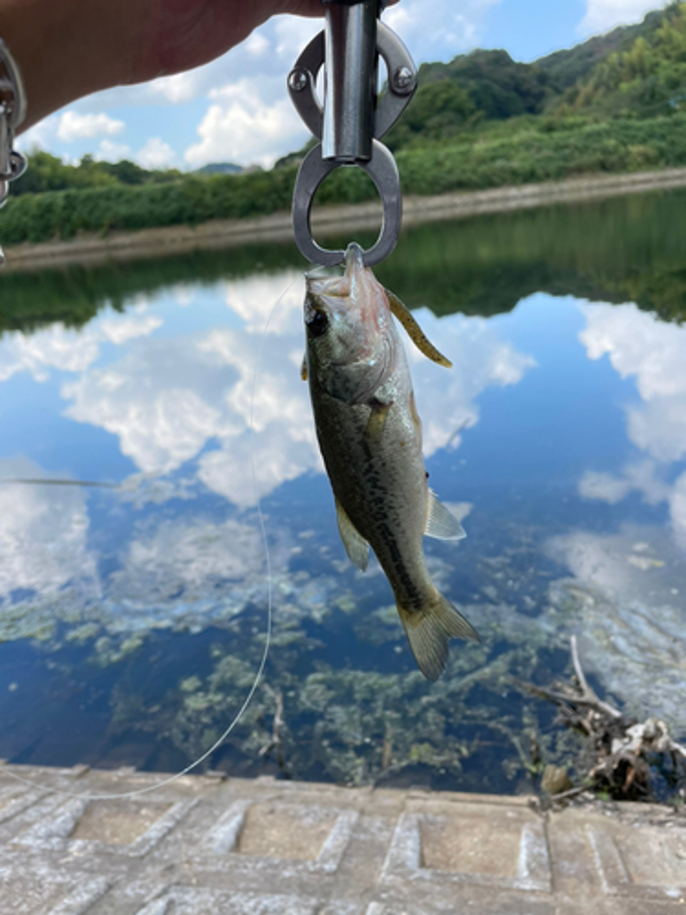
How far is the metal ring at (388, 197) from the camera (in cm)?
26.7
